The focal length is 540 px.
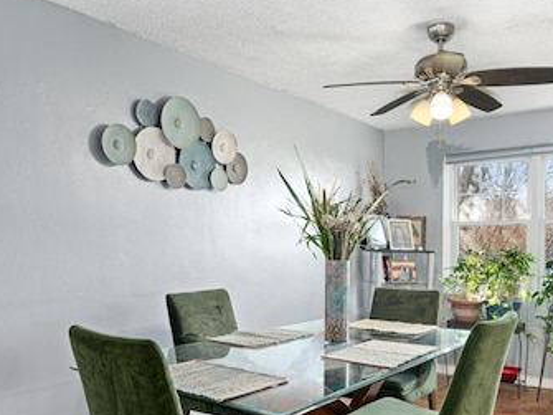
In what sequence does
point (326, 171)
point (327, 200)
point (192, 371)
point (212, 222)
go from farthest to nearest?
point (326, 171) > point (212, 222) > point (327, 200) > point (192, 371)

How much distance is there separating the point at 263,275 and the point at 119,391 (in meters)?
2.34

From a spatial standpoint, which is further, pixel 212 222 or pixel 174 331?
pixel 212 222

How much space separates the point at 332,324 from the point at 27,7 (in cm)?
200

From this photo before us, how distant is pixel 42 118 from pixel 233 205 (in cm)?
128

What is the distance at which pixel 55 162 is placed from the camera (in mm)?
2738

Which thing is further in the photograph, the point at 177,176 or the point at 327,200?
the point at 177,176

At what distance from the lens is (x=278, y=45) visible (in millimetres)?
3198

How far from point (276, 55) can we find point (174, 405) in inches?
94.9

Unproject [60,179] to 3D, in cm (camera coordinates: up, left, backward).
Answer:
(12, 102, -275)

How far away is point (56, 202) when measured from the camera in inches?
107

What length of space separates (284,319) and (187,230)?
1.10m

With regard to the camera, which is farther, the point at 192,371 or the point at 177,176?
the point at 177,176

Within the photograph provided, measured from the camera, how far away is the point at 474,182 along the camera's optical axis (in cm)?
482

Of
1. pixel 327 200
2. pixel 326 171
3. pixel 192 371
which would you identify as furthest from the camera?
pixel 326 171

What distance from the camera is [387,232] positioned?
15.7ft

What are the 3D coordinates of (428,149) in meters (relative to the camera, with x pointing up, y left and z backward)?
(0.53, -1.41, -4.98)

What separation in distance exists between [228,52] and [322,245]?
1.49m

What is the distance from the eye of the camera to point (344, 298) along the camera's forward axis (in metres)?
2.38

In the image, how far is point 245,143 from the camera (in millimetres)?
3736

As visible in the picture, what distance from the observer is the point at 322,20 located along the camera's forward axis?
2.82 metres

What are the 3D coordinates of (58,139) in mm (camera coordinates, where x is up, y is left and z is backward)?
(310, 1024, -2762)

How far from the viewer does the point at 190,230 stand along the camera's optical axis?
131 inches
